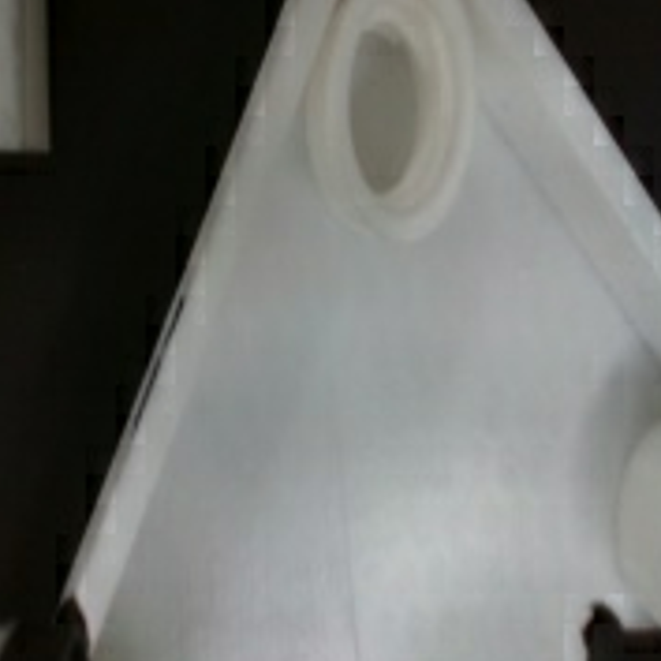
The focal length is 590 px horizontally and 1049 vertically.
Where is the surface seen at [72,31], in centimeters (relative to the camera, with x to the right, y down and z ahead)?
(-5.8, -3.8, 13.1)

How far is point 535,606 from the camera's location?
6.88 inches

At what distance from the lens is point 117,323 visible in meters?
0.14

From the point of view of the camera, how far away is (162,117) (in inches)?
5.40

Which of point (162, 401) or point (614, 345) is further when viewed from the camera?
point (614, 345)

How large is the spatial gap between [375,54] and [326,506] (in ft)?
0.22

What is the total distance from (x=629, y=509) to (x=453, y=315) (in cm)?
6.4

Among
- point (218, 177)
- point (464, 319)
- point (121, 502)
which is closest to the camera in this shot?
point (121, 502)

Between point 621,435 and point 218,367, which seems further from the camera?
point 621,435

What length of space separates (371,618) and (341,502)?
2.1cm

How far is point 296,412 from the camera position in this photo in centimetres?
15.1

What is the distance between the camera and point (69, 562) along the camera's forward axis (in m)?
0.14

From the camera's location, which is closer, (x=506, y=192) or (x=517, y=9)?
(x=517, y=9)

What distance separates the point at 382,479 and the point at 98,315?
76mm

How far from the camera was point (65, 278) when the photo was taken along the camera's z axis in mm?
134

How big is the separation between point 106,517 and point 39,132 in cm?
4.6

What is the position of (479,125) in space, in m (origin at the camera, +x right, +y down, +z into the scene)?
(0.039, -0.031, 0.159)

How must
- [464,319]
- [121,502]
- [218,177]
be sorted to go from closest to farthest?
[121,502] < [218,177] < [464,319]

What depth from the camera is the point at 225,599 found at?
14.9 cm

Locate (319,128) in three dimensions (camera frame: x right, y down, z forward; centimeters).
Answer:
(-0.3, -2.6, 13.5)

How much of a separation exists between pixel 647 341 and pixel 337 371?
9.3 cm

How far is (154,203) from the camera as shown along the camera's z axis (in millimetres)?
138

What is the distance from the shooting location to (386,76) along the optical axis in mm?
150
